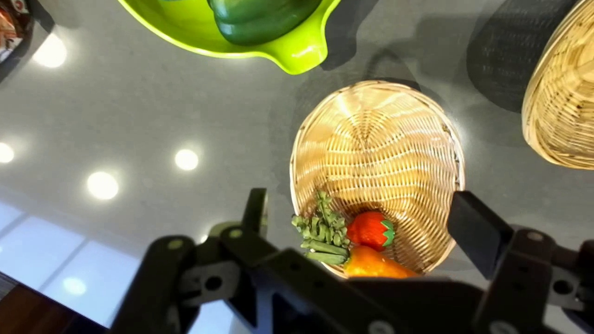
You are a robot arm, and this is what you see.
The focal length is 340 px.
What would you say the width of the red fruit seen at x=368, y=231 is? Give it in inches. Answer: About 1.8 in
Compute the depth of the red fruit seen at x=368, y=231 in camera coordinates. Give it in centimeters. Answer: About 35.6 cm
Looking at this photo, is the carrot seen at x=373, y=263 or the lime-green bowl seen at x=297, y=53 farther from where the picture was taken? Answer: The carrot
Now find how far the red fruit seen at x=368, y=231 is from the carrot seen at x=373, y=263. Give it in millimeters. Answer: About 35 mm
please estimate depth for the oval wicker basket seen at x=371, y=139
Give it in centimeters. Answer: About 35.1 cm
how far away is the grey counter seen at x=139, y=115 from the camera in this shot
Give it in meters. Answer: About 0.367 m
